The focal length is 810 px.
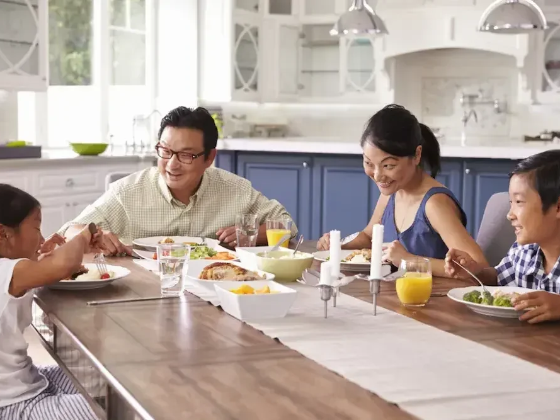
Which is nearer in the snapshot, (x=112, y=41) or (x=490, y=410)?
(x=490, y=410)

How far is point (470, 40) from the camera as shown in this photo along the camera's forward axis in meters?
5.96

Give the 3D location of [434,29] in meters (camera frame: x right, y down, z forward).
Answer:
(1.16, -1.36, 6.08)

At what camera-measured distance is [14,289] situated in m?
1.78

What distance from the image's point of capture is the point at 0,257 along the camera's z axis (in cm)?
195

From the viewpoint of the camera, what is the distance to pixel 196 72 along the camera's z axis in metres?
6.26

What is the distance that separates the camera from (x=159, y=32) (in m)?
6.38

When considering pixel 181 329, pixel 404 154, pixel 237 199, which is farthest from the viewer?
pixel 237 199

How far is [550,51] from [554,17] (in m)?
0.24

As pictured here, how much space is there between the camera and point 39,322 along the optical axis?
6.52 ft

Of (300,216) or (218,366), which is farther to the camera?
(300,216)

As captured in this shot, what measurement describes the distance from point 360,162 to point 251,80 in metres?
1.46

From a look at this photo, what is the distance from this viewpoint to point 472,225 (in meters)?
5.00

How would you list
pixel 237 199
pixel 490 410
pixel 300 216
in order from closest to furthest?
1. pixel 490 410
2. pixel 237 199
3. pixel 300 216

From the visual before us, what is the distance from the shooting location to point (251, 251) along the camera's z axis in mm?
2257

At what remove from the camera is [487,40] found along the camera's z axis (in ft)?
19.4

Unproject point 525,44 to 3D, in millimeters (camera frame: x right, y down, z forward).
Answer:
(1741, -1177, 5761)

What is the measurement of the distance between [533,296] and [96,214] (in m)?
1.58

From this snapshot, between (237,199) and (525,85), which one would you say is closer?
(237,199)

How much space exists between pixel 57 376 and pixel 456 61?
5065 mm

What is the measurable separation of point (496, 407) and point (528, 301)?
0.55 meters

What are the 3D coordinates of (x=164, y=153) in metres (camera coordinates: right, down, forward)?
(-0.40, -0.19, 2.76)

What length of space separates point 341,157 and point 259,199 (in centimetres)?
246
